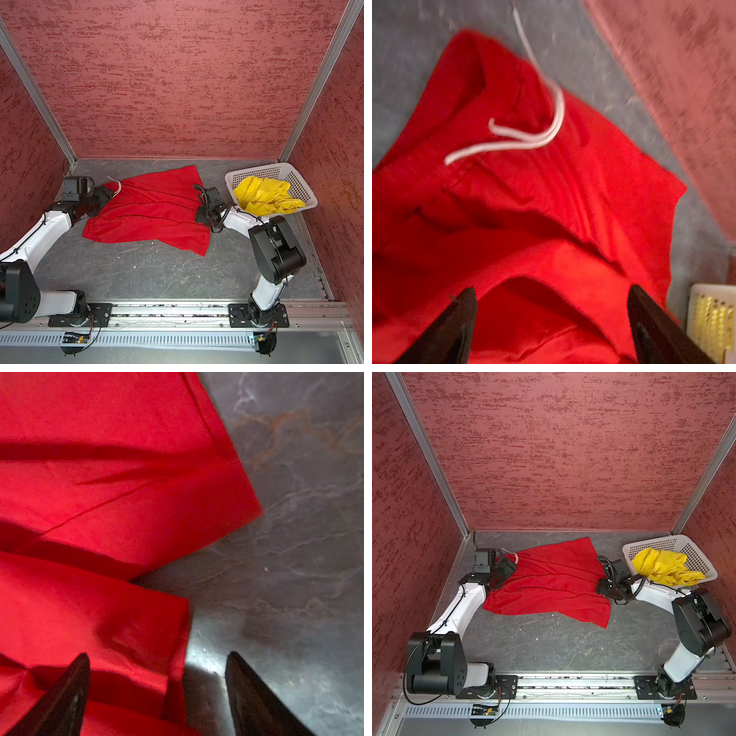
Operator: Distance, please: fingertips to the hem @ (182, 624). [inches]
Robot: 1.2
